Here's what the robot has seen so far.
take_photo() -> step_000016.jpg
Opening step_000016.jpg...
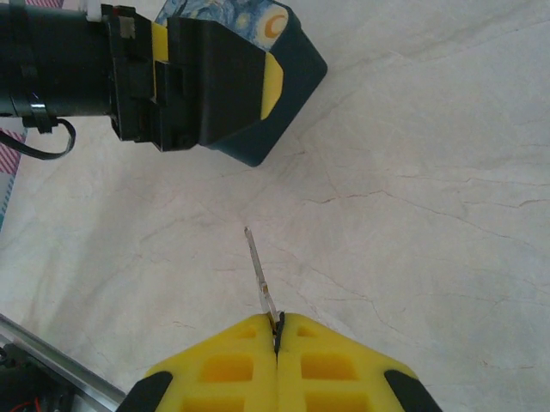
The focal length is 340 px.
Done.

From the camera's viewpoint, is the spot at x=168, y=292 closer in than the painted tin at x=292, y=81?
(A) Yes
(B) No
B
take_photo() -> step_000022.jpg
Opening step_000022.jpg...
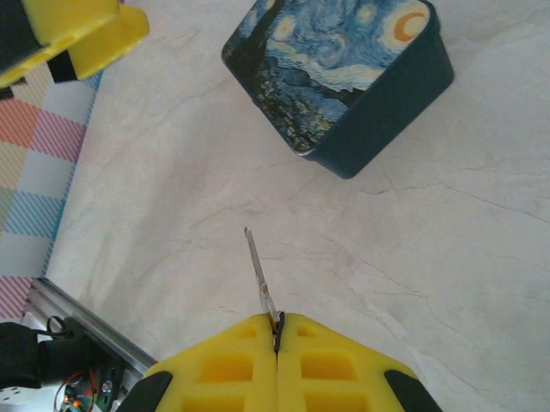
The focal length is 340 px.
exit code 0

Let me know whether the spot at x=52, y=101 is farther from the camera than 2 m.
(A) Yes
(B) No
B
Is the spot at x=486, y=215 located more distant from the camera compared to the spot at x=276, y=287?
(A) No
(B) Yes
A
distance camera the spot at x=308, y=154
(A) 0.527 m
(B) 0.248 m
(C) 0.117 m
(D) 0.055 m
B
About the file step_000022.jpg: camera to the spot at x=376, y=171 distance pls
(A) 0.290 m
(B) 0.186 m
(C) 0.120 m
A
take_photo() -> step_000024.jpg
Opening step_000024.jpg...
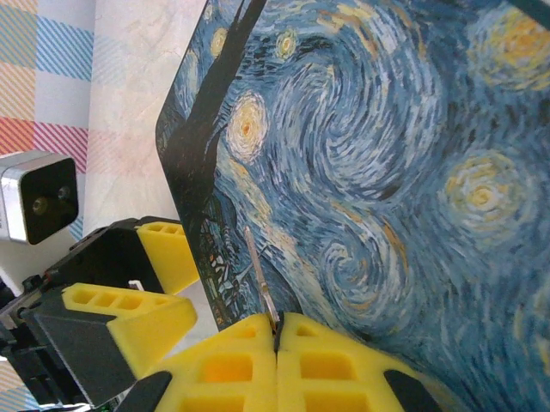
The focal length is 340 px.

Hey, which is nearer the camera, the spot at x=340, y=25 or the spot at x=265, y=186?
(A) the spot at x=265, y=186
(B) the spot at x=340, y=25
B
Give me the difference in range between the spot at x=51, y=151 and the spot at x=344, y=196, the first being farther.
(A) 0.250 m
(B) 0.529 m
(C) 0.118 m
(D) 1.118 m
B
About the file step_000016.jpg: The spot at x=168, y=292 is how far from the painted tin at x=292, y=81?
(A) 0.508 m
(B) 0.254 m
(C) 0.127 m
B
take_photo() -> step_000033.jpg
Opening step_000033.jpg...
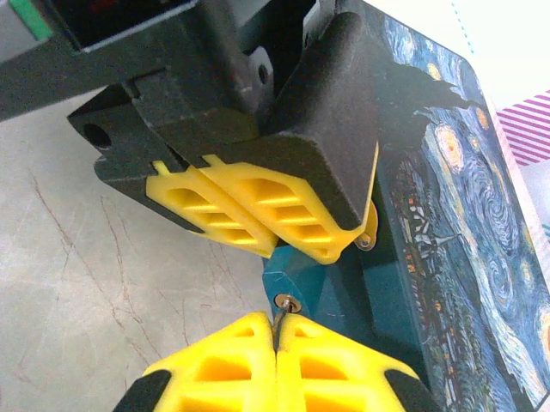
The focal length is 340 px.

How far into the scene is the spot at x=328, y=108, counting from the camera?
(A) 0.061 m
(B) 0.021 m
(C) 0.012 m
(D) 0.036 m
A
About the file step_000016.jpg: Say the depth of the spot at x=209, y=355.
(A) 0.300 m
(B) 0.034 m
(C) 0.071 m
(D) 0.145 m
C
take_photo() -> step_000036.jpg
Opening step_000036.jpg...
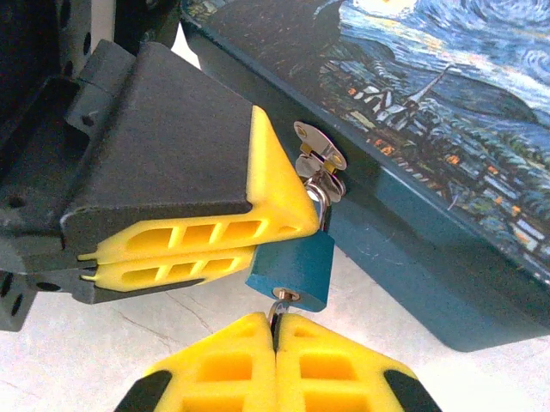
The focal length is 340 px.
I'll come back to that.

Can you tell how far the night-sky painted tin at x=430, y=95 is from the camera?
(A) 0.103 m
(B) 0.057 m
A
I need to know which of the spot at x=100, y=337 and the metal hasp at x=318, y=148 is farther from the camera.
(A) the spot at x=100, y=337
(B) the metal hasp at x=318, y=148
A
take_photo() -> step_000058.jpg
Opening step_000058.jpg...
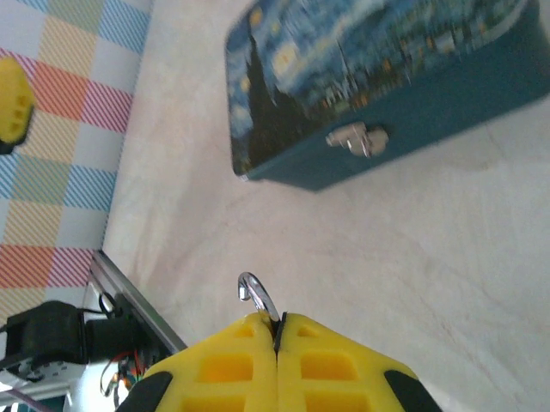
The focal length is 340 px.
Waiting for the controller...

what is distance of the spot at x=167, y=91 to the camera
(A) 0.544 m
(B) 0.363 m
A
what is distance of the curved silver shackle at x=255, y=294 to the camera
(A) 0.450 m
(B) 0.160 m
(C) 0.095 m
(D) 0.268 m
C
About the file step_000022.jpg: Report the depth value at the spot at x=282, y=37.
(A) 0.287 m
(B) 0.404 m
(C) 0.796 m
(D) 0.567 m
A
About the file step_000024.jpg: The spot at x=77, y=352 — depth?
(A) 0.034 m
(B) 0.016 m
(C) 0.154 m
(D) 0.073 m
C
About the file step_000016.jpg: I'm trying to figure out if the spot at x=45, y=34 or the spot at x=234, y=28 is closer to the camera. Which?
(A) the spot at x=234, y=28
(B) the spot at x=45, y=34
B
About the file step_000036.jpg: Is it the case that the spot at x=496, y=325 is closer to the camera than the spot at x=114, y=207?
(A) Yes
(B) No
B
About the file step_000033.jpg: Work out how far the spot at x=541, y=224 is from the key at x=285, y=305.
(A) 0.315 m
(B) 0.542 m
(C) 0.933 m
B
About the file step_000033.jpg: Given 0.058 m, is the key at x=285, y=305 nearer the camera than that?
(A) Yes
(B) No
B
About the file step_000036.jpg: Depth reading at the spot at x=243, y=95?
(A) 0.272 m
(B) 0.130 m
B
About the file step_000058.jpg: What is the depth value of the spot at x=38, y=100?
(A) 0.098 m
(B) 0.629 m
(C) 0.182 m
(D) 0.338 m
B
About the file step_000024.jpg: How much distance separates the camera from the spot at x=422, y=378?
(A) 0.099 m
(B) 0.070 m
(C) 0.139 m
B
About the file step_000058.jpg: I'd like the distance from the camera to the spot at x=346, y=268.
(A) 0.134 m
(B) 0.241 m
B
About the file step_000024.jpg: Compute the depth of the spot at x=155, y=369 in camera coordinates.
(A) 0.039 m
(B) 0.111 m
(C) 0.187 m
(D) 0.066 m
D
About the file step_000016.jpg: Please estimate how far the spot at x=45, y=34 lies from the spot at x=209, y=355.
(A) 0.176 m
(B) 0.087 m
A
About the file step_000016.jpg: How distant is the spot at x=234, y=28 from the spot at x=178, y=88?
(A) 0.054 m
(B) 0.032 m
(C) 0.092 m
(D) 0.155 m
D
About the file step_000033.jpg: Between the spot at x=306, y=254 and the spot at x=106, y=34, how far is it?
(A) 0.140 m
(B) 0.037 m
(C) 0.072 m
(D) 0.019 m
C
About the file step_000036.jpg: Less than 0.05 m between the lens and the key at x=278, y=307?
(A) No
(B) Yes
A
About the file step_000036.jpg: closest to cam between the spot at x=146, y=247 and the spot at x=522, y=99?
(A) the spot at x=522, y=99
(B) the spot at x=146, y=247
B
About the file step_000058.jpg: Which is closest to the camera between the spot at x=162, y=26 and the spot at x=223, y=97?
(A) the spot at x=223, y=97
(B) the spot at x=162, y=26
A
